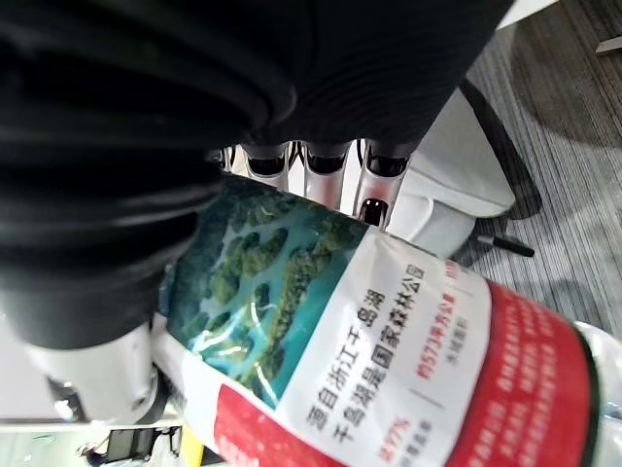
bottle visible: Yes
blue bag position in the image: Not in frame
